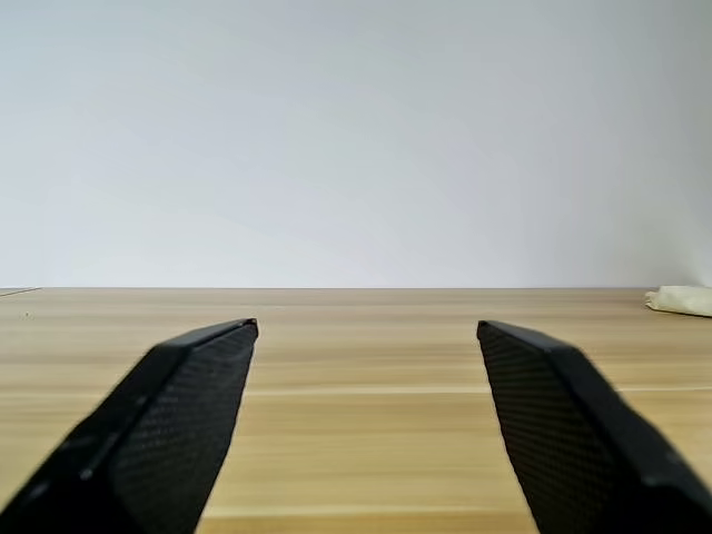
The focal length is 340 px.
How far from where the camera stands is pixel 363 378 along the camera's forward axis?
1.000 feet

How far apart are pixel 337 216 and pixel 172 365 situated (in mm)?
521

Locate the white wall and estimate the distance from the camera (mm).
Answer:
(333, 132), 535 mm

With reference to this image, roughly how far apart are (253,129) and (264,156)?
42 mm

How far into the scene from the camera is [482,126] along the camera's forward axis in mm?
549

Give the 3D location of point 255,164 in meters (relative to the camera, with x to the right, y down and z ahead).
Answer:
(-0.169, -0.200, 0.539)

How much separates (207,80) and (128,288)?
364 mm

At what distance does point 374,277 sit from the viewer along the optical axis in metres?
0.599

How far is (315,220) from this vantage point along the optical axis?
1.854 ft

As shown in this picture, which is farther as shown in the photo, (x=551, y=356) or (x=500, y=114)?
(x=500, y=114)

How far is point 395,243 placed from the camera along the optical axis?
584mm

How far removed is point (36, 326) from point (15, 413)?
0.242 m

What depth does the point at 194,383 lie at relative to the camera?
68 millimetres

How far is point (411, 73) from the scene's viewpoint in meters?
0.524

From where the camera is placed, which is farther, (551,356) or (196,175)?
(196,175)

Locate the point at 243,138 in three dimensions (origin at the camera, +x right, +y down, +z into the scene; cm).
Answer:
(-18.5, -23.7, 53.1)

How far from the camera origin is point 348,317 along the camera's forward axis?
46.9 centimetres
